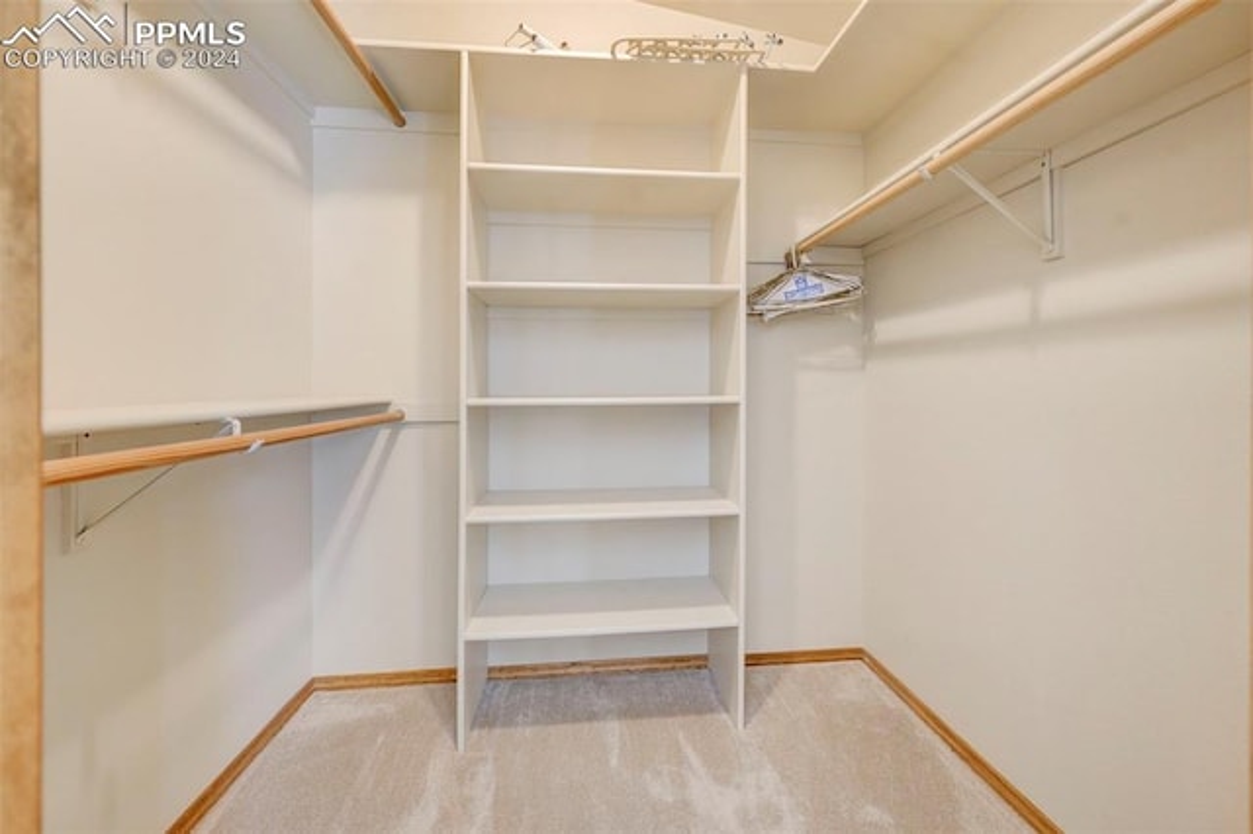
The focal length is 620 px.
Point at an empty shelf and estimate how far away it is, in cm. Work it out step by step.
Position in the image: (600, 609)
Edge pixels: (470, 617), (729, 603)
Size in pixels = √((729 - 470)² + (617 - 603)²) = 259 px
Actual size ≈ 71.6 cm
Depth = focal length × actual size / size in pixels = 620 × 71.6 / 259 = 171.4 cm
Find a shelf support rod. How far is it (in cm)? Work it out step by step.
Position in the image: (75, 492)
Edge pixels: (65, 523), (241, 423)
Size in pixels = √((241 - 65)² + (523 - 423)²) = 202 px
Actual size ≈ 34.1 cm
Depth = focal length × actual size / size in pixels = 620 × 34.1 / 202 = 104.7 cm
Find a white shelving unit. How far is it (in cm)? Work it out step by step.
Position in the image: (600, 365)
Edge pixels: (594, 59), (594, 652)
Size in pixels = 652 - 59 = 593 px
Actual size ≈ 179.2 cm
Depth = focal length × actual size / size in pixels = 620 × 179.2 / 593 = 187.4 cm
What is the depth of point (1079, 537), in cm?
123.4
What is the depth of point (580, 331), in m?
1.89
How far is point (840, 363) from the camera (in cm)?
200.1
